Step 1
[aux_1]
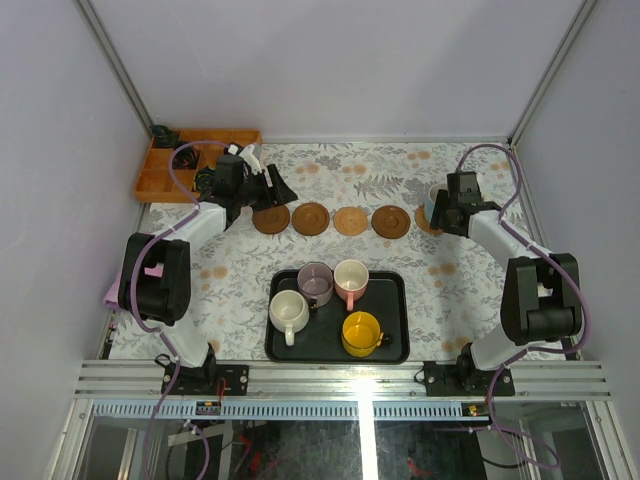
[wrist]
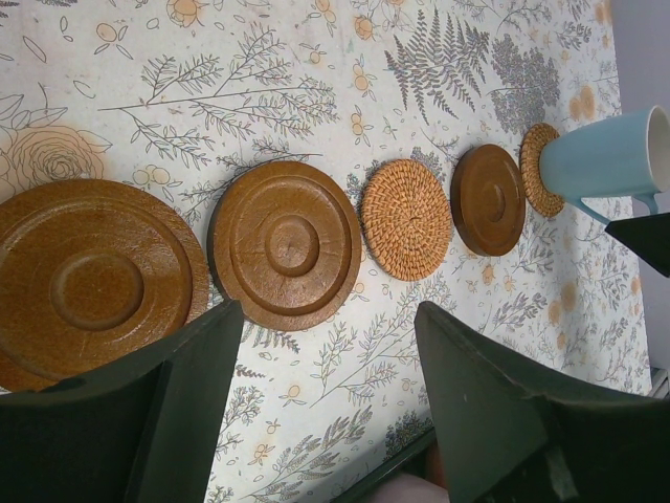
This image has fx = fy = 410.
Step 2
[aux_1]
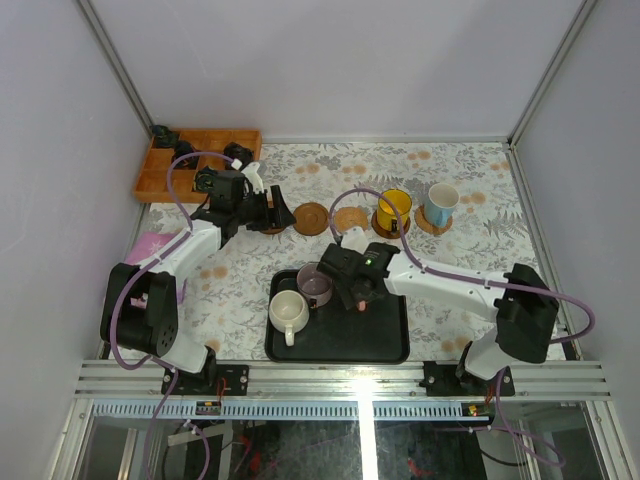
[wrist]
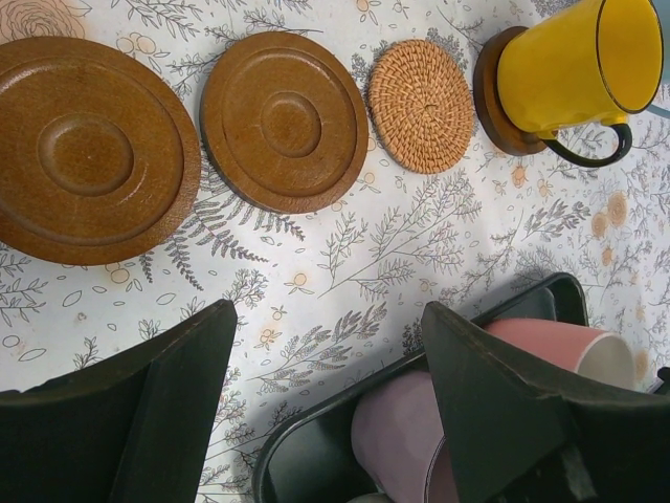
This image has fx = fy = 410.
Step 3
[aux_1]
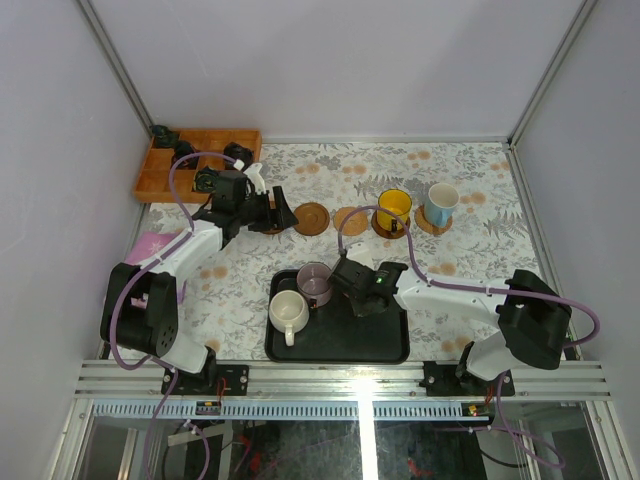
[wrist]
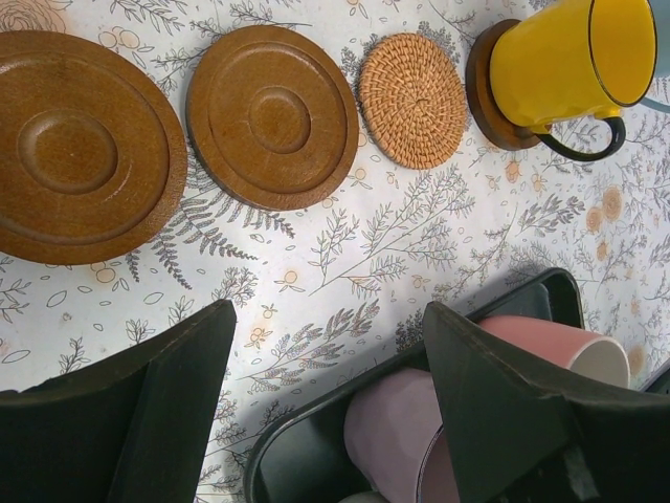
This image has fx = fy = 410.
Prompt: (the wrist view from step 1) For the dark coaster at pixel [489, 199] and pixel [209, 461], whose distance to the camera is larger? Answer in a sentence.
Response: For the dark coaster at pixel [489, 199] versus pixel [209, 461], the deeper object is the dark coaster at pixel [489, 199].

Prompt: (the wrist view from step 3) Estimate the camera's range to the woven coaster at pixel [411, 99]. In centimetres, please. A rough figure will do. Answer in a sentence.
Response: The woven coaster at pixel [411, 99] is at a depth of 30 cm.

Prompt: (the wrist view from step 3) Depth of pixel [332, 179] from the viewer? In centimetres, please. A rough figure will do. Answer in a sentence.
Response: Pixel [332, 179] lies at roughly 26 cm from the camera.

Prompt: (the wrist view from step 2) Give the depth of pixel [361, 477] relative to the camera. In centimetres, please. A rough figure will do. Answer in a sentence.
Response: Relative to the camera, pixel [361, 477] sits at a depth of 30 cm.

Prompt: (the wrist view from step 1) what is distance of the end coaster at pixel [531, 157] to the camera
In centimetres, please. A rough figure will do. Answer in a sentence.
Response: By my estimate, the end coaster at pixel [531, 157] is 44 cm from the camera.

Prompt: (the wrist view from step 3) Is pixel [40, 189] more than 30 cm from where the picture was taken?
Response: nope

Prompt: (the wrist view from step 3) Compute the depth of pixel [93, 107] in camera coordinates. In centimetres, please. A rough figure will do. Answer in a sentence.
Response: Pixel [93, 107] appears at a camera distance of 20 cm.

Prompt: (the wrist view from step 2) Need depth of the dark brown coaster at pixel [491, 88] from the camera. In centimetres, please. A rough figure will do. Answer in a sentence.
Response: The dark brown coaster at pixel [491, 88] sits 33 cm from the camera.

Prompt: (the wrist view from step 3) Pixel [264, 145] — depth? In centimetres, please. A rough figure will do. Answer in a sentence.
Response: The z-distance from the camera to pixel [264, 145] is 25 cm.

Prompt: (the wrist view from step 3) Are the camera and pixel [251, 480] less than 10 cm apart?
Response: nope

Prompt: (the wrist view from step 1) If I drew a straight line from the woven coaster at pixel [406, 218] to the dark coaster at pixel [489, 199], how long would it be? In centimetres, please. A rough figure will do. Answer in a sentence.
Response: From the woven coaster at pixel [406, 218] to the dark coaster at pixel [489, 199] it is 12 cm.

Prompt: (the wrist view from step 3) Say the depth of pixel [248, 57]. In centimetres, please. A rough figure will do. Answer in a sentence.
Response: In camera coordinates, pixel [248, 57] has a depth of 23 cm.

